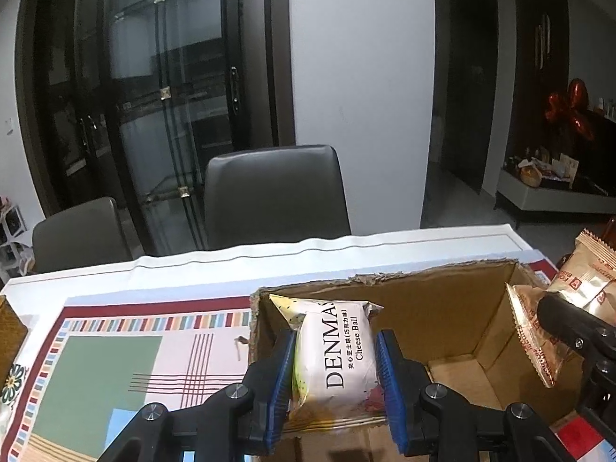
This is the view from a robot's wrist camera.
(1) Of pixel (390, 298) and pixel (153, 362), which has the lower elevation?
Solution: pixel (153, 362)
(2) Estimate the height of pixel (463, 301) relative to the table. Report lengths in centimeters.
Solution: about 11.1 centimetres
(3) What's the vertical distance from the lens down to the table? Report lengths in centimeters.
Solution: about 28.2 centimetres
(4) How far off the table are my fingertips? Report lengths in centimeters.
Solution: about 17.7 centimetres
